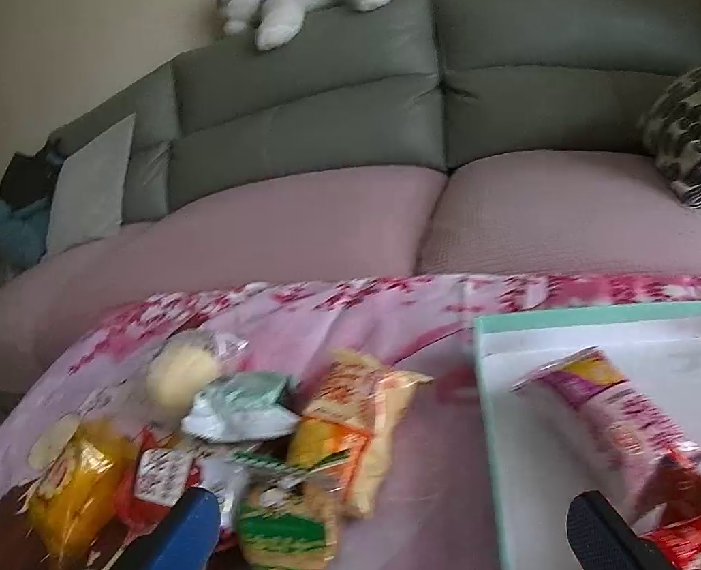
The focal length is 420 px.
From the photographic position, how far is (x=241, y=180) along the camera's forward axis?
103.7 centimetres

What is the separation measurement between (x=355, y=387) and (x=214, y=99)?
114.7 cm

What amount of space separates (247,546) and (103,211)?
4.084ft

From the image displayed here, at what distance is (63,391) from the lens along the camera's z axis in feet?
1.146

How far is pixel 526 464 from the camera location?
0.186 meters

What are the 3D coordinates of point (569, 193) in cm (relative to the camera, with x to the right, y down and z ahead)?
(29.4, -13.9, 51.4)

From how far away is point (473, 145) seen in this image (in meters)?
0.887

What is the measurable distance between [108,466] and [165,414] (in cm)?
5.4

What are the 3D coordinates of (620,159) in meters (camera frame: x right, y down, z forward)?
(0.491, -0.263, 0.647)

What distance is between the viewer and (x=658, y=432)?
0.468 ft

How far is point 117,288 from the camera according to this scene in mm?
637

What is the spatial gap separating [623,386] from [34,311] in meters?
1.057

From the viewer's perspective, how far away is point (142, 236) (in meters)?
0.867

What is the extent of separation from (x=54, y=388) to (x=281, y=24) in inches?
38.21

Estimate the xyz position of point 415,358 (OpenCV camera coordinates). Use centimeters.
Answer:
(4.5, 5.1, 28.6)

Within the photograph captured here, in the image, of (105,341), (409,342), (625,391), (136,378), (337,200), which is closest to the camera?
(625,391)

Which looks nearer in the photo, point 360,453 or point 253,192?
point 360,453

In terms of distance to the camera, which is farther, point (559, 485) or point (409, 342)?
point (409, 342)

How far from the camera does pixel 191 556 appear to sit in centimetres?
7.9

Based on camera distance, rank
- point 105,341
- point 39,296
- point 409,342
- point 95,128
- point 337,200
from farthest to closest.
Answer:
point 95,128 → point 39,296 → point 337,200 → point 105,341 → point 409,342

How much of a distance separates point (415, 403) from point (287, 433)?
8.2cm

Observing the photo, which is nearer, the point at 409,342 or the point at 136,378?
the point at 409,342

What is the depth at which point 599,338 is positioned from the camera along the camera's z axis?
0.808ft
